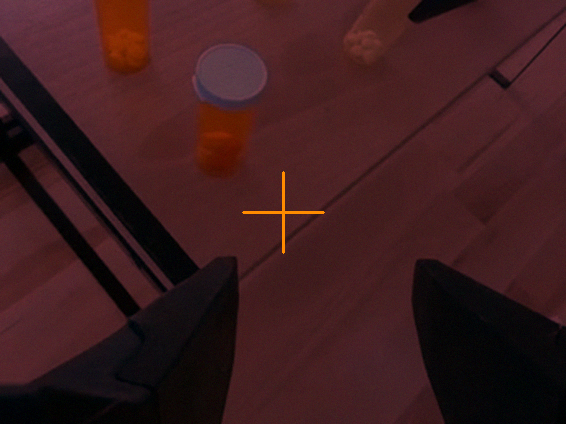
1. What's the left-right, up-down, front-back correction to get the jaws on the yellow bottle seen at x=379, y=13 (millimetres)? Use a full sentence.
The hand-frame displacement from the fingertips to the yellow bottle seen at x=379, y=13 is 35 mm to the right, 50 mm up and 180 mm forward.
